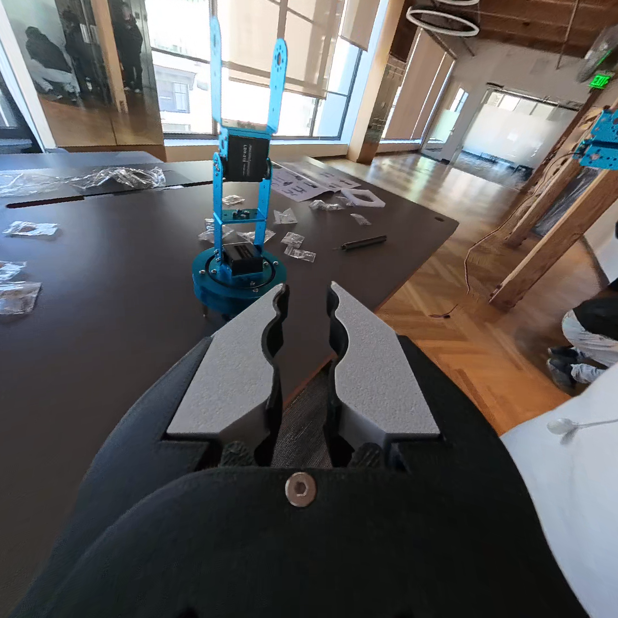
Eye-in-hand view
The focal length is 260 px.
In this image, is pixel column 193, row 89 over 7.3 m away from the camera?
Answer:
No.
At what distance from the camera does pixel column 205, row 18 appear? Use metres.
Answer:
About 3.07 m.
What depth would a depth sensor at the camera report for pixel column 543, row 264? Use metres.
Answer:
2.31 m from the camera.
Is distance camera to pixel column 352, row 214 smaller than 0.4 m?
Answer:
No.
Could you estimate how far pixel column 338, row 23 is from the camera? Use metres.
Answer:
Approximately 4.41 m.
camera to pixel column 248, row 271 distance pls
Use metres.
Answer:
It's roughly 0.33 m from the lens.
